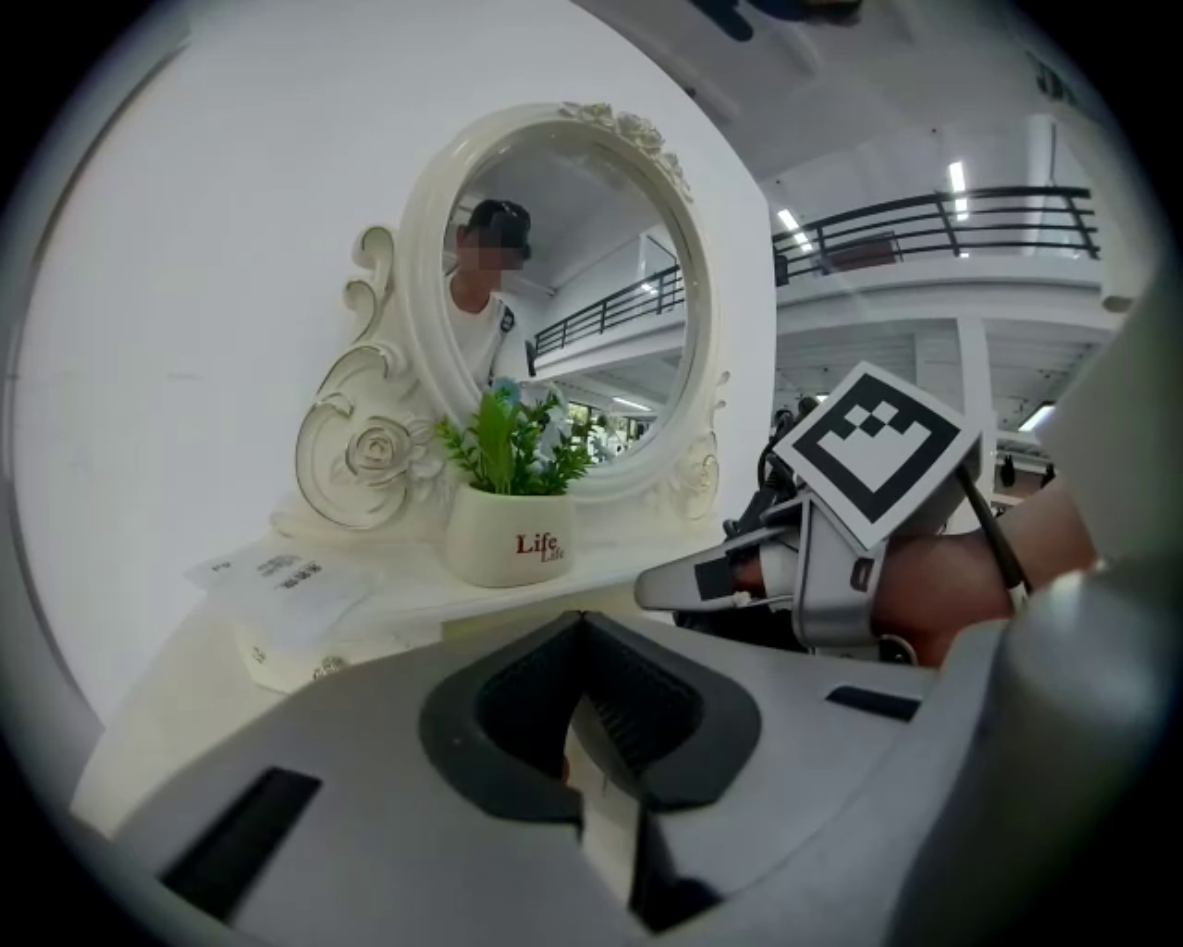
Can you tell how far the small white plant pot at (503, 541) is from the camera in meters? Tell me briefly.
Somewhere near 0.215 m.
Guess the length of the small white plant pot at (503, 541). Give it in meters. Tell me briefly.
Roughly 0.114 m.
